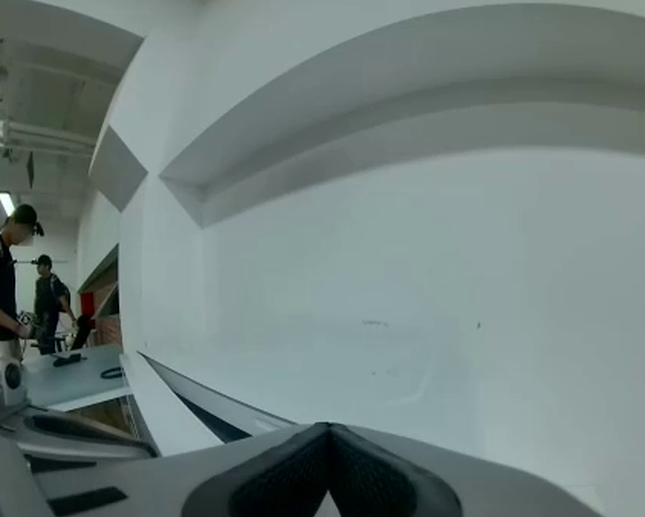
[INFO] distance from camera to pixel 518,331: 0.266 m
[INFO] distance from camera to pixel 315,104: 0.457 m
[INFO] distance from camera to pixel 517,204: 0.296 m
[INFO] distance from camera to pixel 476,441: 0.257 m
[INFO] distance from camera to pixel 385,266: 0.398 m
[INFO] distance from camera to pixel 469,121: 0.350 m
